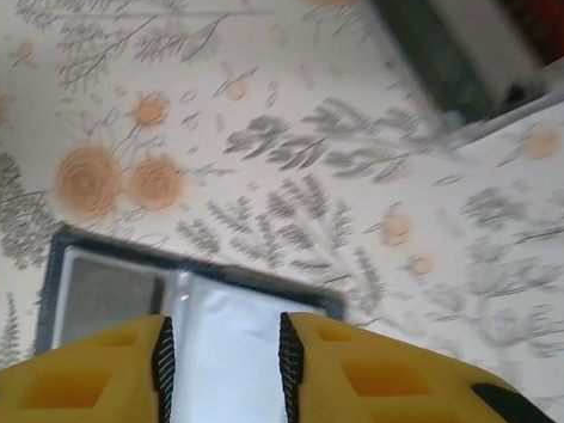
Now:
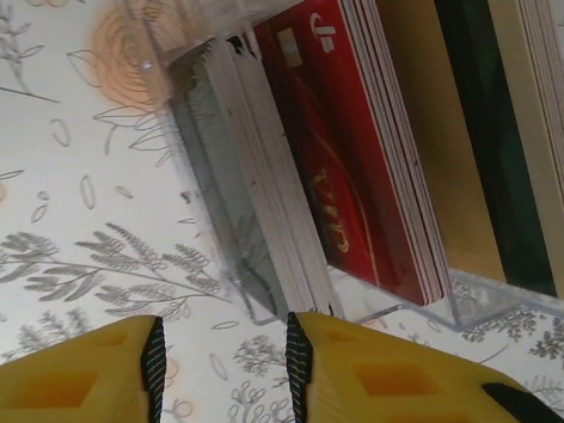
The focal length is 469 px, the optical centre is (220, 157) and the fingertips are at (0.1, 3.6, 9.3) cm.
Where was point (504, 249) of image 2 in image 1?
out of view
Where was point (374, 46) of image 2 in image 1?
out of view
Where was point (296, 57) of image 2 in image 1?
out of view
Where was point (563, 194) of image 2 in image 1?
out of view
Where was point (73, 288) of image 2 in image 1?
[305, 157]
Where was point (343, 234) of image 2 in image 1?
[539, 19]
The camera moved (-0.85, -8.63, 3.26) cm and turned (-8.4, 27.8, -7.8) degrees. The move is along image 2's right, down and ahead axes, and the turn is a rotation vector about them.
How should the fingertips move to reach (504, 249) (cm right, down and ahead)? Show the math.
In image 1: out of view, so can't triangulate
Depth by eye: about 11.7 cm
Right of the camera = (x - centre x) * depth / focal length = (504 - 220) * 11.7 / 469 = 7.1 cm
Down from the camera = (y - centre y) * depth / focal length = (249 - 157) * 11.7 / 469 = 2.3 cm
From the fingertips = (right, down, depth) - fingertips = (7.1, 2.3, 11.7) - (0.1, 3.6, 9.3) = (7.0, -1.3, 2.4) cm
Is that point where the fingertips would close? no
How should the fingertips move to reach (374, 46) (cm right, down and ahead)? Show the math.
In image 1: out of view, so can't triangulate
Depth by eye: about 11.0 cm
Right of the camera = (x - centre x) * depth / focal length = (374 - 220) * 11.0 / 469 = 3.6 cm
Down from the camera = (y - centre y) * depth / focal length = (46 - 157) * 11.0 / 469 = -2.6 cm
From the fingertips = (right, down, depth) - fingertips = (3.6, -2.6, 11.0) - (0.1, 3.6, 9.3) = (3.5, -6.2, 1.7) cm
Is that point where the fingertips would close? no
